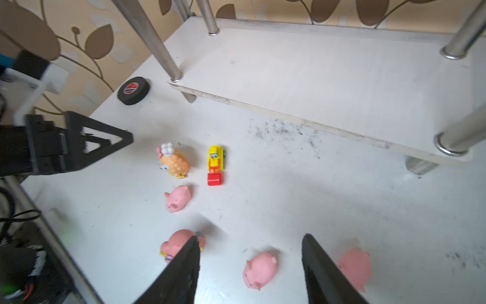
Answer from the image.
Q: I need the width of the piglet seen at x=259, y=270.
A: 0.040 m
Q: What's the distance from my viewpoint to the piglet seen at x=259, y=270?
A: 0.223 m
